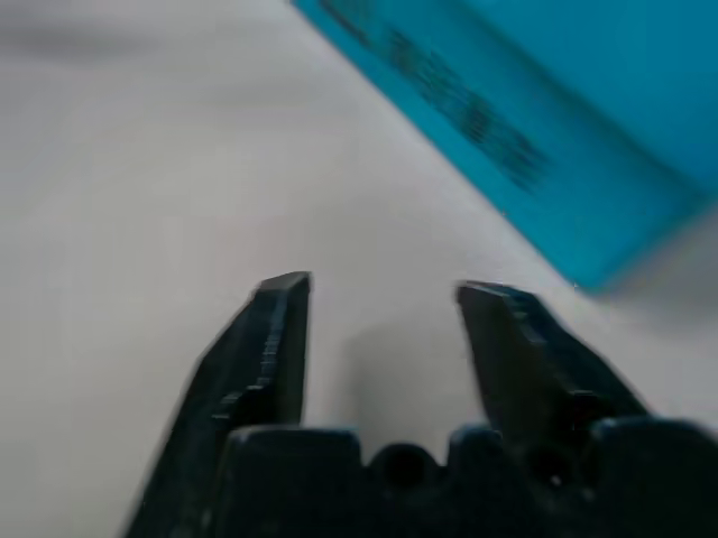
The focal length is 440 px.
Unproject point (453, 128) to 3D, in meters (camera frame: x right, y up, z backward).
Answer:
(0.038, 0.053, -0.166)

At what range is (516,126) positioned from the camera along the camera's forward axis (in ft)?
0.452

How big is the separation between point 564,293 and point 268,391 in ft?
0.386

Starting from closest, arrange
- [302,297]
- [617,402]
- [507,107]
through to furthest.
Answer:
[617,402], [302,297], [507,107]

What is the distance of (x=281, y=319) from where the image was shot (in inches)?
2.99

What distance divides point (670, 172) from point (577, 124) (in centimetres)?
2.6

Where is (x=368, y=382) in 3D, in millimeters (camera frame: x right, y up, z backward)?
(4, -27, -106)

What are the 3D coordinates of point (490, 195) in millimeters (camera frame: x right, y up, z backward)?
(51, 27, -165)

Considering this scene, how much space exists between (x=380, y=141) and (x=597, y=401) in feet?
0.460

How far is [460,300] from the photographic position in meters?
0.104

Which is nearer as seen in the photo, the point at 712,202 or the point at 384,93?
the point at 712,202

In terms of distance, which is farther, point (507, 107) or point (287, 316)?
point (507, 107)

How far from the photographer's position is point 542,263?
15.3cm

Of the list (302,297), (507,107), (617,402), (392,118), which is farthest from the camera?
(392,118)

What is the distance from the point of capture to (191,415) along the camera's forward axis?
62mm

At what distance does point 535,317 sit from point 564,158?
0.228 feet

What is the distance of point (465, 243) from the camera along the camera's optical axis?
15.6 centimetres

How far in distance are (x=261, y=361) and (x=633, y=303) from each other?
0.133 metres

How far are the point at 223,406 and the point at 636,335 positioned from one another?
13.4cm

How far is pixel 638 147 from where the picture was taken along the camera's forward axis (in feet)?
0.337

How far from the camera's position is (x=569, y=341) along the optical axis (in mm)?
74

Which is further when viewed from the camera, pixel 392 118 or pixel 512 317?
pixel 392 118

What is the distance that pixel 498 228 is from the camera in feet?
0.529
